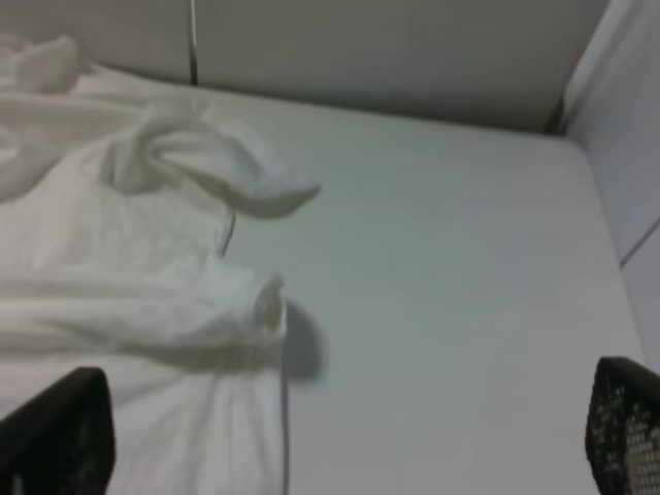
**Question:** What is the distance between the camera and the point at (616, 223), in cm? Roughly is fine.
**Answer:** 58 cm

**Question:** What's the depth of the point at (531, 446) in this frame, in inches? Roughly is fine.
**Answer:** 17 in

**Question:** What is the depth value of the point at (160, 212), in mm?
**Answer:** 517 mm

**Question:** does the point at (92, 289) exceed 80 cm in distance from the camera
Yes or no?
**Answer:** No

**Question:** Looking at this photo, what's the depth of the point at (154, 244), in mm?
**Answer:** 495 mm

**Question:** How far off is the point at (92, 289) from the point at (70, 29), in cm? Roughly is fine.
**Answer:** 30 cm

